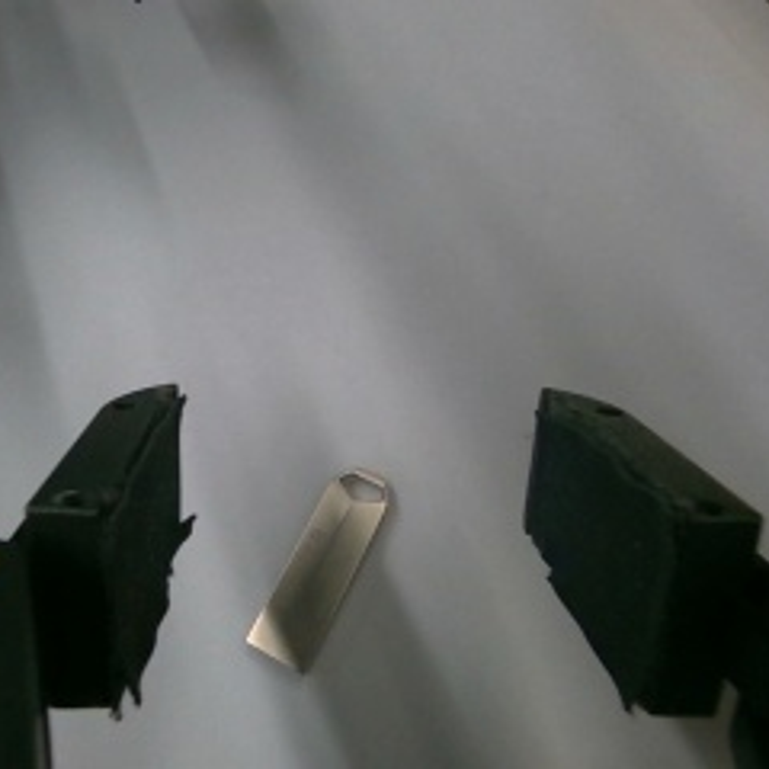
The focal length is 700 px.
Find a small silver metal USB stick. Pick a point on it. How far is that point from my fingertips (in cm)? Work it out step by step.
Where the fingertips would meet: at (342, 424), depth ≈ 11.2 cm
Small silver metal USB stick: at (325, 575), depth ≈ 13.0 cm
Ahead = object depth − fingertip depth = 13.0 − 11.2 = 1.8 cm
Right of the fingertips ≈ -0.2 cm
Down from the fingertips ≈ 2.9 cm
Total distance = √(ahead² + right² + down²) = √(1.8² + (-0.2)² + 2.9²) = 3.4 cm
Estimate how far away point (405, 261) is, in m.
0.159
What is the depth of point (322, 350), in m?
0.152
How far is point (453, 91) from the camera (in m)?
0.178
